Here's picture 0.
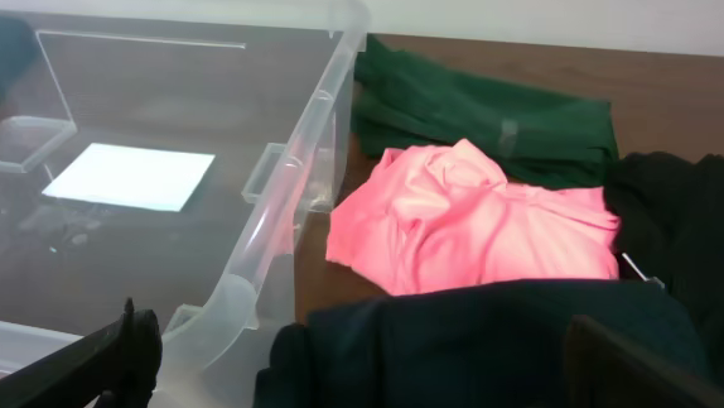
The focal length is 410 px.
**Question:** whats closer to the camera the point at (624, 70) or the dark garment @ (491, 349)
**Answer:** The dark garment @ (491, 349).

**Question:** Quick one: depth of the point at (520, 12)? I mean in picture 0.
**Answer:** Approx. 21.1 inches.

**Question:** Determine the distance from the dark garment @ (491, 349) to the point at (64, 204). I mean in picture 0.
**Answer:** Approx. 12.6 inches.

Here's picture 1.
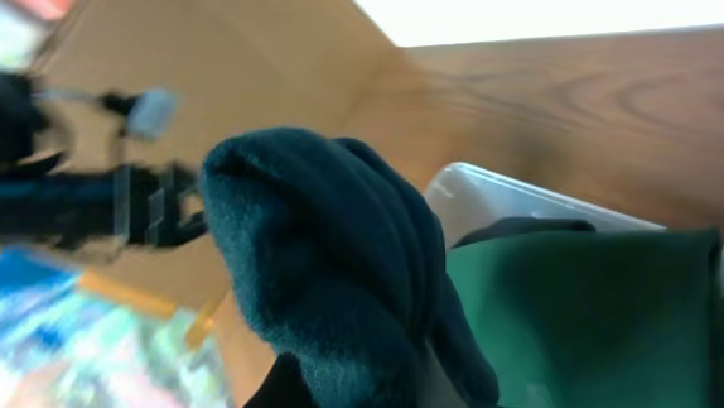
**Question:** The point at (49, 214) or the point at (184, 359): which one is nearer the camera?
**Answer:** The point at (49, 214).

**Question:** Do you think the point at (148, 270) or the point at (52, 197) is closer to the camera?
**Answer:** The point at (52, 197).

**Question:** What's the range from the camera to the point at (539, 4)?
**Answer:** Approx. 22.5 inches.

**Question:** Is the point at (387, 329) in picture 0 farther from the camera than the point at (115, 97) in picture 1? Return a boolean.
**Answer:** False

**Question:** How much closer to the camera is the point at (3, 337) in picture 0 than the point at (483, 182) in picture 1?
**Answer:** 11.1 inches.

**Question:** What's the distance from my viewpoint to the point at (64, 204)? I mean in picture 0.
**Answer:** Approx. 12.3 inches.

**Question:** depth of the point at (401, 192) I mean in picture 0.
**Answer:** Approx. 11.2 inches.

